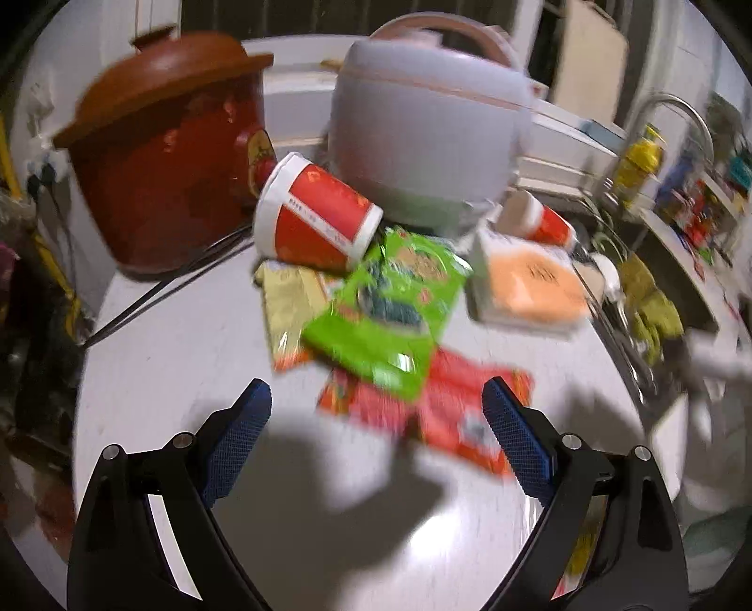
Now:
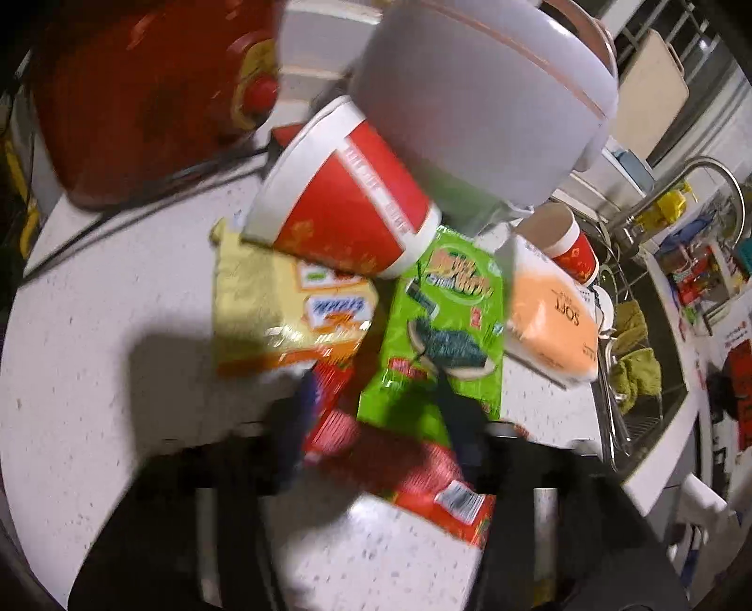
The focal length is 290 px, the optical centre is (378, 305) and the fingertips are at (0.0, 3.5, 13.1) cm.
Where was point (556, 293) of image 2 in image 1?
[529, 264]
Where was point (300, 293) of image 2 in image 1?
[325, 299]
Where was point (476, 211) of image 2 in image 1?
[446, 217]
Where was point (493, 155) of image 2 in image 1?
[438, 170]
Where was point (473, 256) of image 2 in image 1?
[434, 252]
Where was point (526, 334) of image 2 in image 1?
[511, 304]
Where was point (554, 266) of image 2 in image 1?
[520, 243]
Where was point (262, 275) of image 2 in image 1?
[297, 293]
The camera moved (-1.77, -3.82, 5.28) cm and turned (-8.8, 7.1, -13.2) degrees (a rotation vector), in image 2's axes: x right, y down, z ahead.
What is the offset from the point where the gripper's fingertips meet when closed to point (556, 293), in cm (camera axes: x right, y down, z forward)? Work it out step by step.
Match in image 1: (529, 264)
Lens distortion: too large to triangulate
Depth by eye ≈ 18.6 cm
Right of the camera ≈ 13.2 cm
Down from the camera ≈ -0.9 cm
From the fingertips = (right, down, depth) − fingertips = (13.2, -0.9, 18.6) − (0.0, 3.5, 13.1) = (13.2, -4.4, 5.5) cm
Between the fingers? no
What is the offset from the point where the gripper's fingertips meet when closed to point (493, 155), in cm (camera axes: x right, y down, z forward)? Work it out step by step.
Match in image 1: (438, 170)
Lens distortion: too large to triangulate
Depth by eye ≈ 14.9 cm
Right of the camera ≈ 7.0 cm
Down from the camera ≈ -9.1 cm
From the fingertips = (right, down, depth) − fingertips = (7.0, -9.1, 14.9) − (0.0, 3.5, 13.1) = (7.0, -12.6, 1.8) cm
Between the fingers? no
